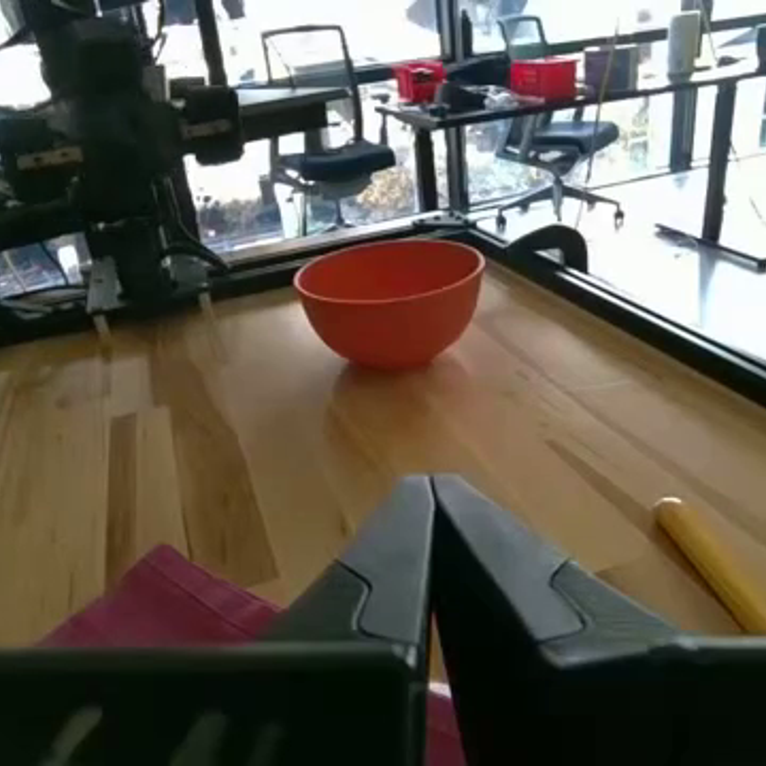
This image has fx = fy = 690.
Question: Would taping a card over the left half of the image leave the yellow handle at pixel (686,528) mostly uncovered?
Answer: yes

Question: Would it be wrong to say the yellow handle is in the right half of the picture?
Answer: no

